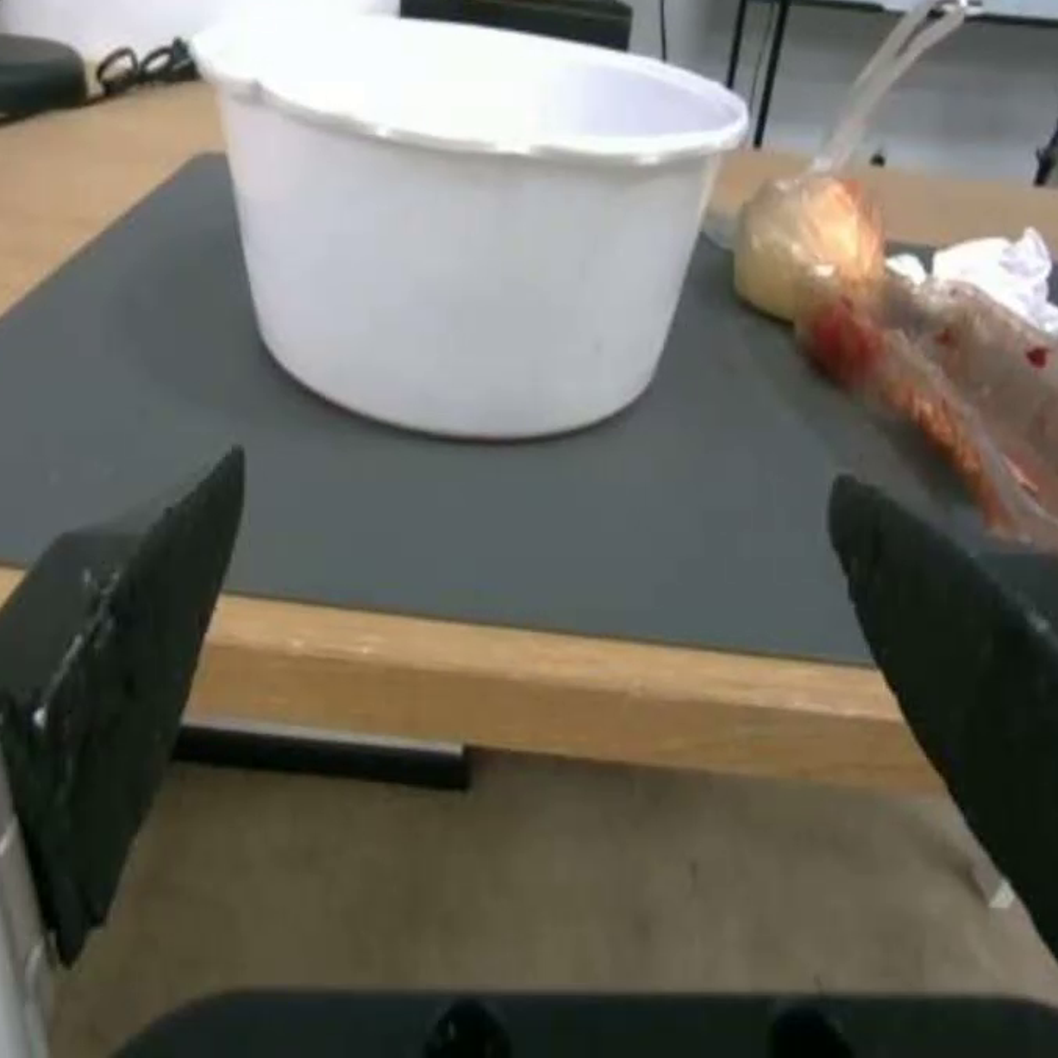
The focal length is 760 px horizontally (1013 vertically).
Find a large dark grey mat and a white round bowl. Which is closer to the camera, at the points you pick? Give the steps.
Large dark grey mat: pixel (118, 415), depth: about 29.5 cm
White round bowl: pixel (468, 229), depth: about 25.3 cm
Comparison: 25.3 < 29.5
Answer: white round bowl
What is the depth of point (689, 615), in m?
0.243
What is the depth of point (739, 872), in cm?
112.7
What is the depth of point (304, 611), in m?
0.234
